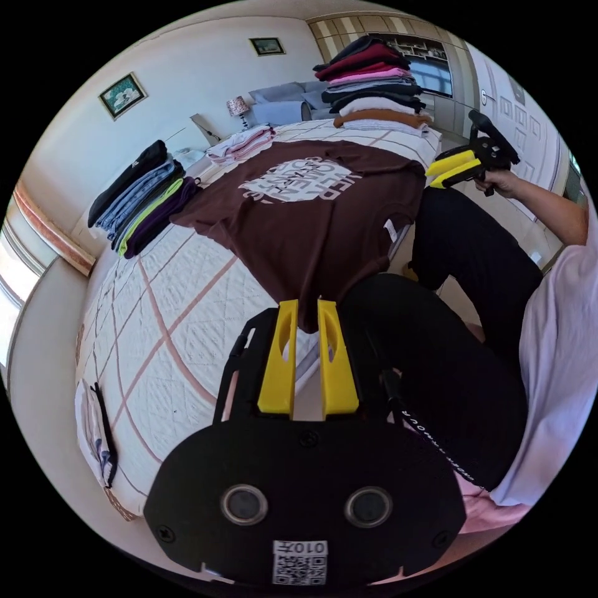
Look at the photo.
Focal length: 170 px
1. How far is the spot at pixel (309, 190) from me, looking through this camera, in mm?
Approx. 330mm
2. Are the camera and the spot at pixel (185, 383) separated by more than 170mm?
Yep
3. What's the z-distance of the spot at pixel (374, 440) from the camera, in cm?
Approx. 4.4cm
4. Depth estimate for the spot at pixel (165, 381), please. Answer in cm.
Approx. 22.6cm
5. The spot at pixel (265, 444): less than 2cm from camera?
Nope
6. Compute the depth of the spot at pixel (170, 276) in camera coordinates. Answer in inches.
Approx. 13.3in
